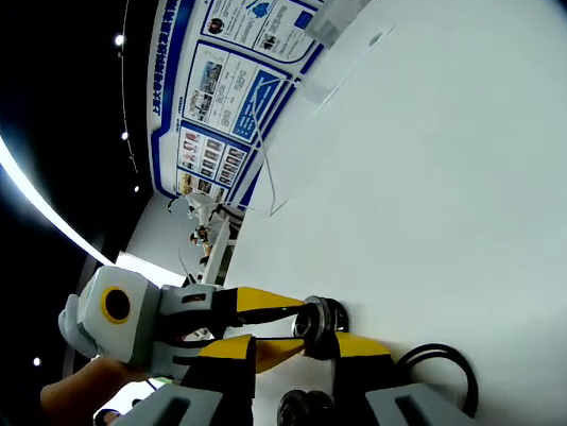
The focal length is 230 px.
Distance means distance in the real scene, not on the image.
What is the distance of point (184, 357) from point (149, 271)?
14.167 ft

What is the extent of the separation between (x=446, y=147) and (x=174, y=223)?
4521 mm

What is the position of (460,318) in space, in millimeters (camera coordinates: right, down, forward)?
(71, 41, 62)

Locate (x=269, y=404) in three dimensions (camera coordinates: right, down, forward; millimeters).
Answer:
(-16, 179, 155)

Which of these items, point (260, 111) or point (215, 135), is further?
point (215, 135)

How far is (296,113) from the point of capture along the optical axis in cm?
71.9

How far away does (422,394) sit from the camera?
0.047 metres

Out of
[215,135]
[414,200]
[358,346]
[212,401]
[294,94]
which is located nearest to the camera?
[212,401]

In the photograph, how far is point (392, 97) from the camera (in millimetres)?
183

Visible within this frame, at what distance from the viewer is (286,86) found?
206.2cm

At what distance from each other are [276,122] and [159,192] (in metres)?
3.062

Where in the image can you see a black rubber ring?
[448,375]

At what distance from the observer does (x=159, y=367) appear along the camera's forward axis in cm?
12.6

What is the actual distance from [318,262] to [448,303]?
131 millimetres

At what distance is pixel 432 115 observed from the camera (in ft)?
0.397

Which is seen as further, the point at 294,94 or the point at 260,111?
the point at 260,111

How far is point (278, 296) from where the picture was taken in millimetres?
148

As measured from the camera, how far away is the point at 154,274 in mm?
3576
